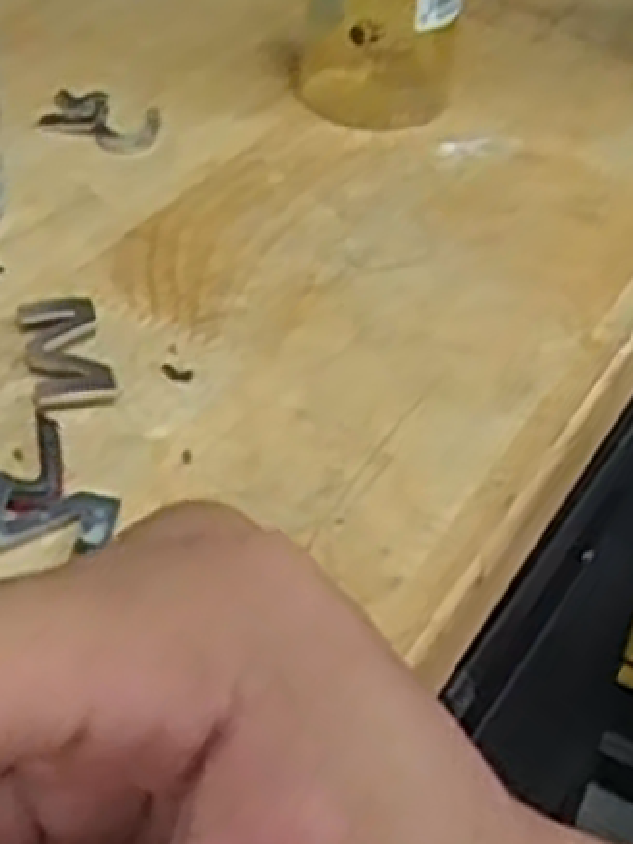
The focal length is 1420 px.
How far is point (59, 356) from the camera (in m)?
0.35
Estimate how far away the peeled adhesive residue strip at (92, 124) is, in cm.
45.7
